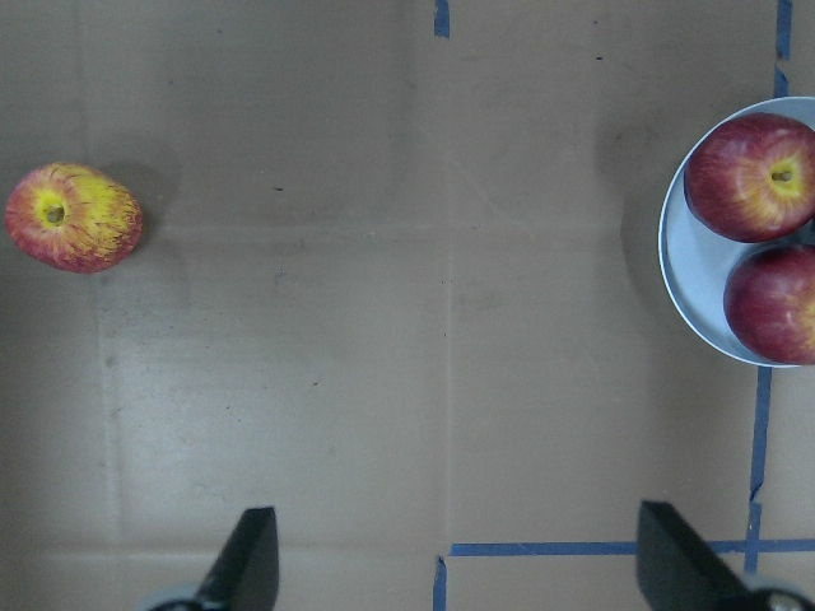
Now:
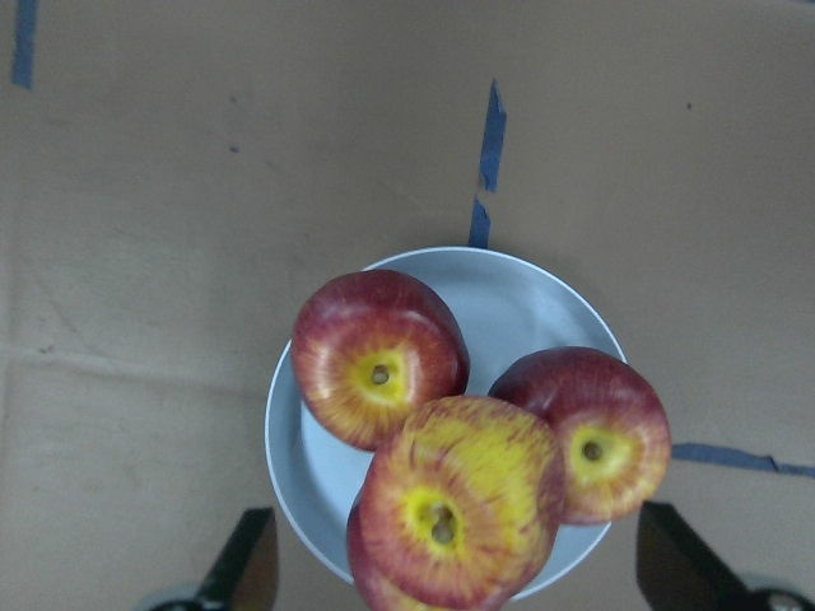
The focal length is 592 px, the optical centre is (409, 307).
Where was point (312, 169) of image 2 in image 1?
[657, 64]
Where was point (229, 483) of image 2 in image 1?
[618, 305]
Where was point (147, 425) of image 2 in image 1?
[555, 272]
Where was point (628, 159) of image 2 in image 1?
out of view
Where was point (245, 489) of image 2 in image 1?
[630, 308]
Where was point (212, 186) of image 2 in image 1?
[586, 87]
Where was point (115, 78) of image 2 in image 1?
[509, 19]
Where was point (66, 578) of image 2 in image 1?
[505, 396]
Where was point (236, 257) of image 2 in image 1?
[608, 137]
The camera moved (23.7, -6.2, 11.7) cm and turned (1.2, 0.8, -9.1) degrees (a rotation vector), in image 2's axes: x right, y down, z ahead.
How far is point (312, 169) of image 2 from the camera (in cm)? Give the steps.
Match in image 1: (657, 64)
Lens distortion: small
With the camera's turn undone = (657, 64) rotated by (-1.2, -0.8, 9.1) degrees = (679, 121)
Disparity in x = 679 − 312 = 367 px
Pixels from centre = 679 − 409 = 270 px
Depth = (focal length × move right − pixels from centre × move ahead) ÷ disparity = (592 × 23.7 − 270 × 11.7) ÷ 367 = (14030.4 − 3159) ÷ 367 = 10871.4 ÷ 367 = 29.6 cm
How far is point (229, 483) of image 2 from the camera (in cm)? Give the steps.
Match in image 1: (618, 305)
Lens distortion: small
With the camera's turn undone = (618, 305) rotated by (-1.2, -0.8, 9.1) degrees = (606, 350)
Disparity in x = 606 − 229 = 377 px
Pixels from centre = 606 − 409 = 197 px
Depth = (focal length × move right − pixels from centre × move ahead) ÷ disparity = (592 × 23.7 − 197 × 11.7) ÷ 377 = (14030.4 − 2304.9) ÷ 377 = 11725.5 ÷ 377 = 31.1 cm
